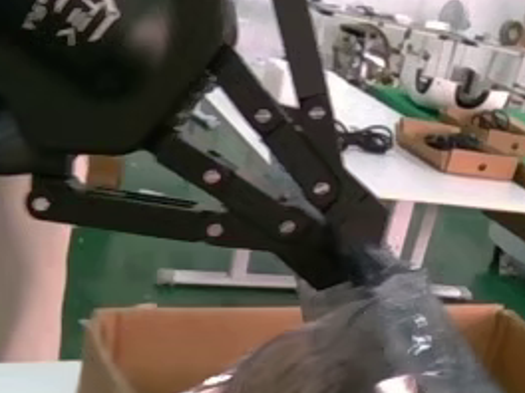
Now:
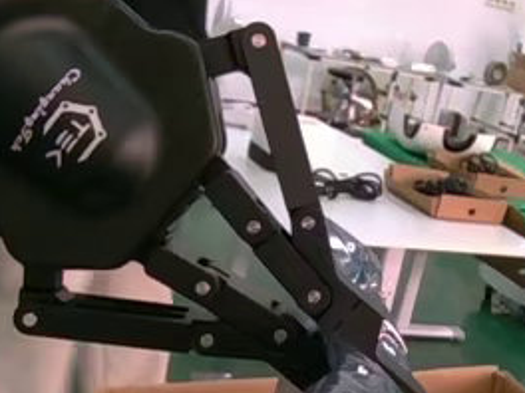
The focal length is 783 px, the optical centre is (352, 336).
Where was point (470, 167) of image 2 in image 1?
[482, 124]
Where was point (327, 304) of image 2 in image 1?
[334, 197]
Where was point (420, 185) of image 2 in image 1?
[431, 139]
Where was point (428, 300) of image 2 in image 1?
[436, 261]
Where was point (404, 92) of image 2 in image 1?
[417, 50]
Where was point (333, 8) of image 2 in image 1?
out of view
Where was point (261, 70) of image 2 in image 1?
out of view
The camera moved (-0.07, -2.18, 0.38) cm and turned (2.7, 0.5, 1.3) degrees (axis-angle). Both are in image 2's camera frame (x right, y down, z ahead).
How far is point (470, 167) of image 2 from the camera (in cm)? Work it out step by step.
In image 1: (482, 124)
Lens distortion: small
Without the rotation = (482, 124) rotated by (-2.7, -0.5, -1.3) degrees = (469, 161)
Disparity in y = 161 - 167 = -6 px, too small to triangulate
Depth: about 208.9 cm
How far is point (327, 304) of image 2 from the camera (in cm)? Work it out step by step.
In image 1: (334, 197)
Lens distortion: small
Without the rotation = (334, 197) rotated by (-2.7, -0.5, -1.3) degrees = (325, 235)
Disparity in y = 235 - 304 = -69 px
Pixels from centre = 235 - 336 = -101 px
Depth = (focal length * move down - pixels from centre * move ahead) / disparity = (783 * (-2.18) - (-101) * 0.38) / (-69) = (-1706.94 - (-38.38)) / (-69) = -1668.56 / (-69) = 24.2 cm
